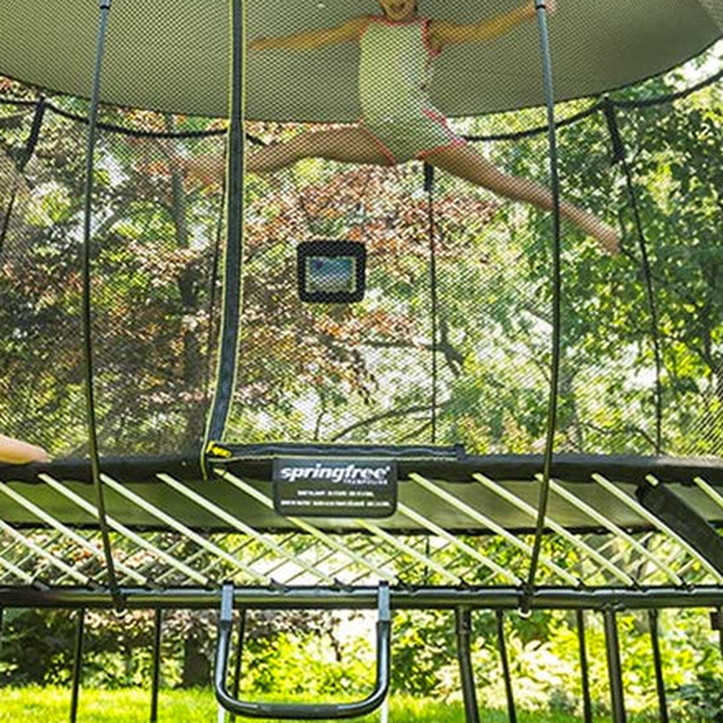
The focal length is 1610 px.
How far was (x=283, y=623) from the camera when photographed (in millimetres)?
7422

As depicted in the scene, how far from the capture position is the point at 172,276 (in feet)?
13.2

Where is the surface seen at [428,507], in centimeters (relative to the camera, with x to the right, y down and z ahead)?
(14, 31, 349)

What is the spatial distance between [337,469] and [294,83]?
1573 mm

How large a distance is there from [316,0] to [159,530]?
1.71 m

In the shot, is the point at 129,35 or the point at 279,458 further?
the point at 129,35

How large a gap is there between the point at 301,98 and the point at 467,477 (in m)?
1.49

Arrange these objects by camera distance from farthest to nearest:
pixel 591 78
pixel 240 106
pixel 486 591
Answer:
pixel 591 78, pixel 240 106, pixel 486 591

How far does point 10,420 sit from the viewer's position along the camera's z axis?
3.79 m

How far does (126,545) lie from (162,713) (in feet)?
5.50

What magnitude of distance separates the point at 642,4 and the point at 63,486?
2.17 m

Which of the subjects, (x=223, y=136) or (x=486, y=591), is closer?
(x=486, y=591)

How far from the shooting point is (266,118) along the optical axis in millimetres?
4474

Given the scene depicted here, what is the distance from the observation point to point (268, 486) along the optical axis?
343 cm

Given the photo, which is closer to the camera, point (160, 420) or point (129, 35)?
point (160, 420)

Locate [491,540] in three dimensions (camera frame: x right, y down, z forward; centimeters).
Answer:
(42, 59, 533)

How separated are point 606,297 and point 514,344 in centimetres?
28

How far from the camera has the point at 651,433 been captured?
3.87m

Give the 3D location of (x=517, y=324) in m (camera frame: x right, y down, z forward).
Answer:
(0.39, -0.09, 4.01)

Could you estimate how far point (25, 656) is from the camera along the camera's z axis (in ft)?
23.6

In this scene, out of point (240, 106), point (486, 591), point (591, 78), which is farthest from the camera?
point (591, 78)

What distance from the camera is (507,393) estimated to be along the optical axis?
3792 millimetres

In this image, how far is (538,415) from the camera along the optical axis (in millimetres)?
3729
